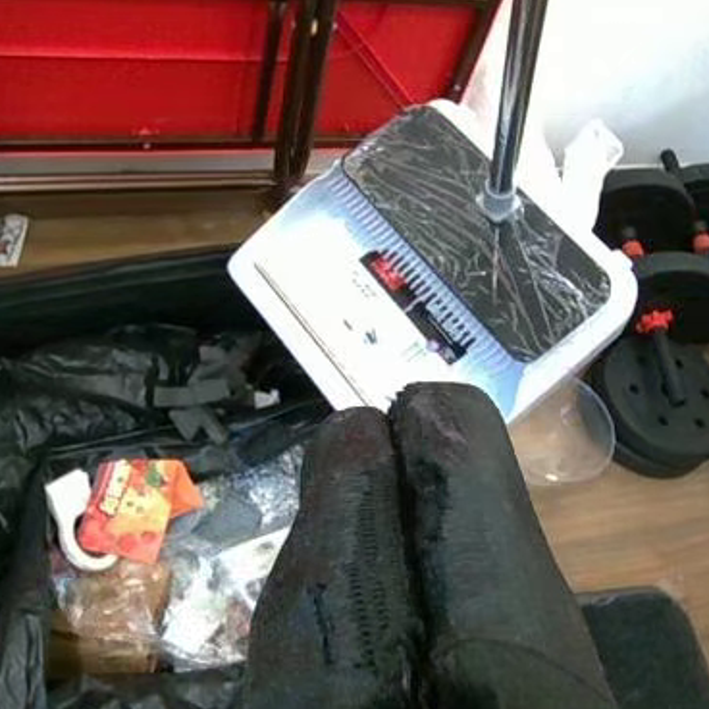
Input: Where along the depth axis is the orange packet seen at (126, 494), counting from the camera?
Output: 70.3cm
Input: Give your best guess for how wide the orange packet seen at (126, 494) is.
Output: 7.8cm
